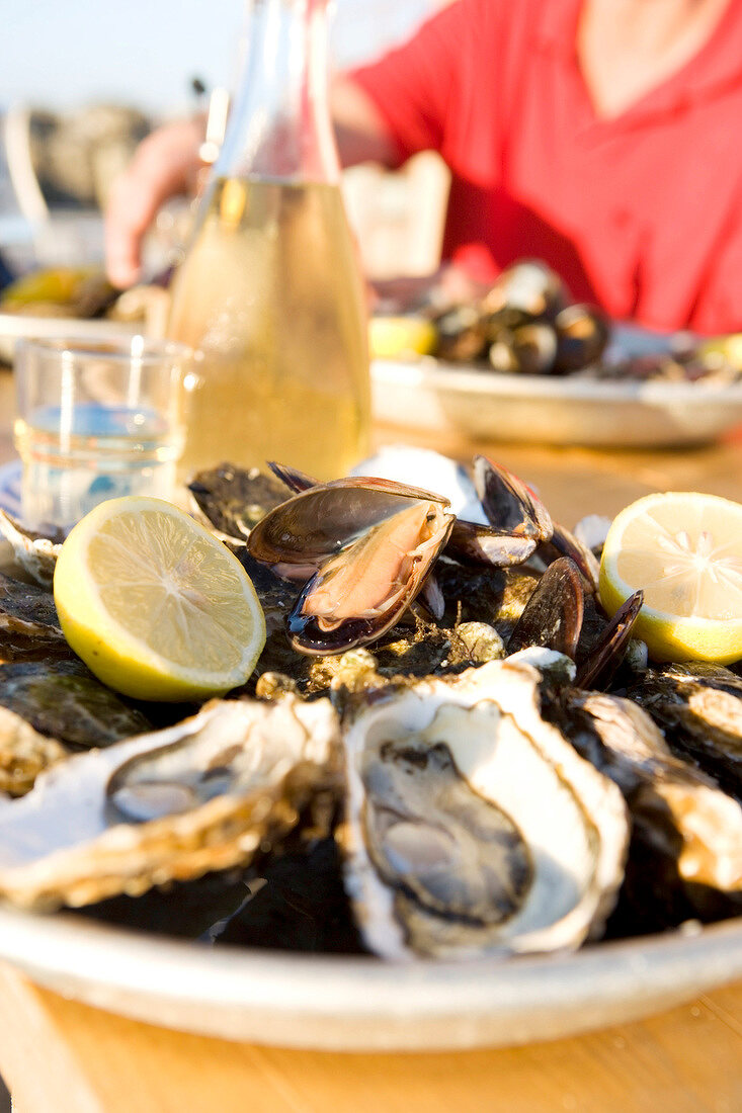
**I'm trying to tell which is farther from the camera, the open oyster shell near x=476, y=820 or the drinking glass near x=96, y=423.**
The drinking glass.

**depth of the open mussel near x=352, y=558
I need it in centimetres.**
About 41.0cm.

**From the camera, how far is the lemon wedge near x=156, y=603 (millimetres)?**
About 394mm.

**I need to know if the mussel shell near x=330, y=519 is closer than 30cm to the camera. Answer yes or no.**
No.

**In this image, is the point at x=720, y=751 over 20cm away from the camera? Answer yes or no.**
Yes.

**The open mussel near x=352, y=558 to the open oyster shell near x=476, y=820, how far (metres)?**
About 0.101m.

